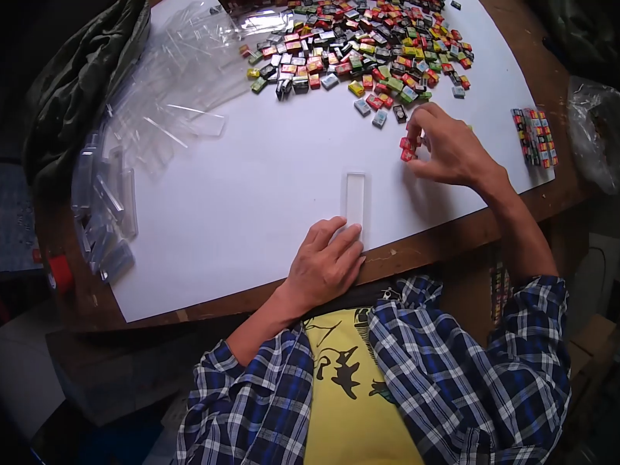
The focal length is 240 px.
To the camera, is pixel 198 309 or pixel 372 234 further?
pixel 198 309

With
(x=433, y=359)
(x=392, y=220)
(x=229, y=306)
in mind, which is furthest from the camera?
(x=229, y=306)

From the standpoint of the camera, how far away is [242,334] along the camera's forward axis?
0.341m

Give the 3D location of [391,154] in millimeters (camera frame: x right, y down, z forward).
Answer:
(127, -124, 349)

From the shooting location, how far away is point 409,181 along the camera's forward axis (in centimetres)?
35.2

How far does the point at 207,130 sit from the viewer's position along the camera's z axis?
14.22 inches

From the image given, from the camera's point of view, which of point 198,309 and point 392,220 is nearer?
point 392,220

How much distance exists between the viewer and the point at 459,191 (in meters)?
0.352

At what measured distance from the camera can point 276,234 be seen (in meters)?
0.381

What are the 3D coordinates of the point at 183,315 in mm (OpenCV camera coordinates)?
(-257, 163, 411)

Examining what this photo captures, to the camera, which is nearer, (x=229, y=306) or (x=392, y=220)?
(x=392, y=220)

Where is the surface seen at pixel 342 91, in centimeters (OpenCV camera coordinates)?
(4.9, -23.3, 34.3)

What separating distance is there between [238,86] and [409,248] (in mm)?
406

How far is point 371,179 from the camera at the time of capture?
1.163 feet

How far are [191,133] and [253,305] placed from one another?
32.5 centimetres

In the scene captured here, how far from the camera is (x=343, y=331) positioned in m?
0.282

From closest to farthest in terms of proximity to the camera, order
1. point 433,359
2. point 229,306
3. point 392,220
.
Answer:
point 433,359 → point 392,220 → point 229,306

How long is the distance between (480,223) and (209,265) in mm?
497

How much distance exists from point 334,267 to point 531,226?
284 millimetres

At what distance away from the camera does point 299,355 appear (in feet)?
0.790

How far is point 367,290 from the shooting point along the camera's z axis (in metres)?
0.380

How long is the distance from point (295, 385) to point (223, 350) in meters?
0.174

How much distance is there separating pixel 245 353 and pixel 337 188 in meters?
0.289
